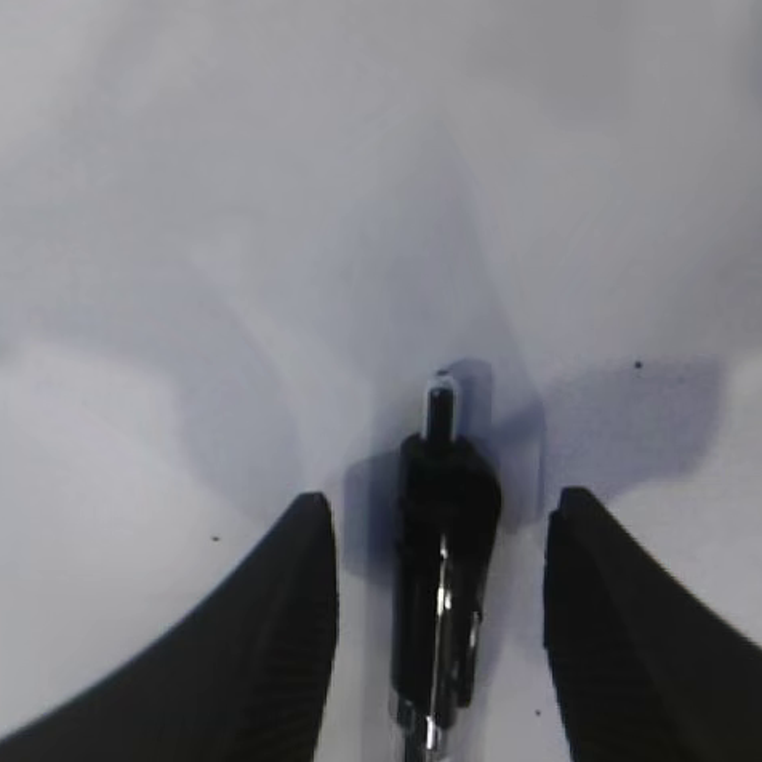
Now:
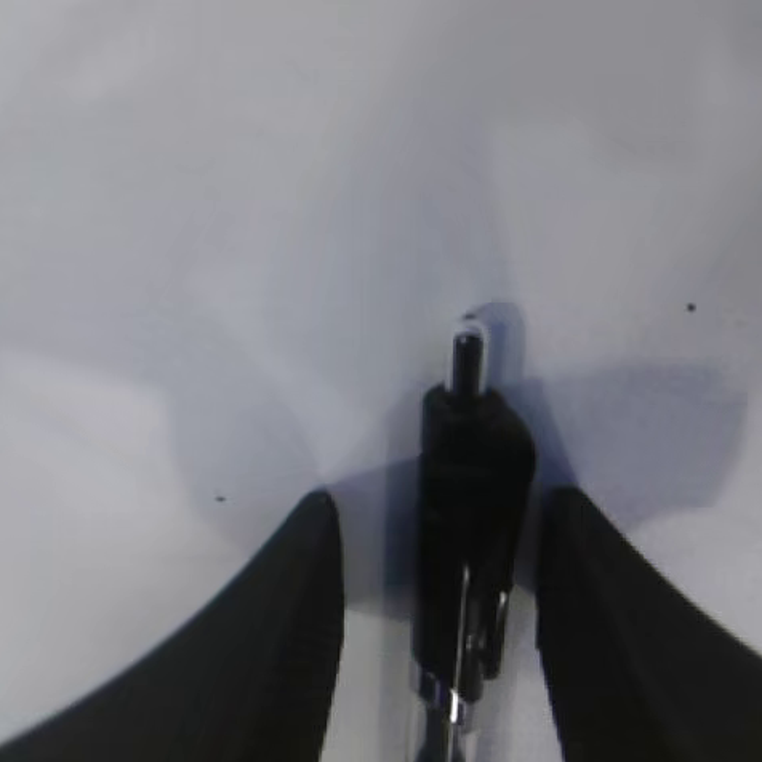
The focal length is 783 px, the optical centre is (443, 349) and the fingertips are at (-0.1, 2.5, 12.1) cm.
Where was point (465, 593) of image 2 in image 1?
[438, 626]
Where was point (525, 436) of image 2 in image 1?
[492, 479]
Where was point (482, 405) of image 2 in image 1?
[453, 454]
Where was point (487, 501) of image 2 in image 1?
[458, 538]
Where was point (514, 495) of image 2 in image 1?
[484, 530]
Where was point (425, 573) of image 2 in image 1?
[401, 604]
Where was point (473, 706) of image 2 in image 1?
[447, 732]
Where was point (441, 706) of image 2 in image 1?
[417, 733]
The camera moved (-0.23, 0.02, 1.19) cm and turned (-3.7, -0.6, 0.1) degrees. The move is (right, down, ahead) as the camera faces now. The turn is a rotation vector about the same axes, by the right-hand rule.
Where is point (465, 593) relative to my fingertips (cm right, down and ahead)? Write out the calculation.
Same point in image 1: (438, 626)
Lens distortion: small
Corrected for the turn = (438, 626) rotated by (3.7, 0.6, -0.1) degrees = (447, 570)
Shift in y = 570 - 593 = -23 px
Pixels from centre = 570 - 349 = 221 px
Depth = (focal length * move down - pixels from centre * move ahead) / shift = (783 * 0.02 - 221 * 1.19) / (-23) = (15.66 - 262.99) / (-23) = -247.33 / (-23) = 10.8 cm
Right of the camera = (x - centre x) * depth / focal length = (465 - 443) * 10.8 / 783 = 0.3 cm
Down from the camera = (y - centre y) * depth / focal length = (593 - 349) * 10.8 / 783 = 3.4 cm
Offset = (right, down, depth) - fingertips = (0.3, 3.4, 10.8) - (-0.1, 2.5, 12.1) = (0.4, 0.9, -1.3) cm
Would closing now pinch that exact spot? yes
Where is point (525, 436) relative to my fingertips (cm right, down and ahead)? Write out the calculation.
Same point in image 1: (492, 479)
Lens distortion: small
Corrected for the turn = (492, 479) rotated by (3.7, 0.6, -0.1) degrees = (500, 428)
Shift in x = 500 - 525 = -25 px
Pixels from centre = 500 - 443 = 57 px
Depth = (focal length * move right - pixels from centre * move ahead) / shift = (783 * (-0.23) - 57 * 1.19) / (-25) = (-180.09 - 67.83) / (-25) = -247.92 / (-25) = 9.9 cm
Right of the camera = (x - centre x) * depth / focal length = (525 - 443) * 9.9 / 783 = 1.0 cm
Down from the camera = (y - centre y) * depth / focal length = (436 - 349) * 9.9 / 783 = 1.1 cm
Offset = (right, down, depth) - fingertips = (1.0, 1.1, 9.9) - (-0.1, 2.5, 12.1) = (1.1, -1.4, -2.2) cm
Would closing now pinch that exact spot? no
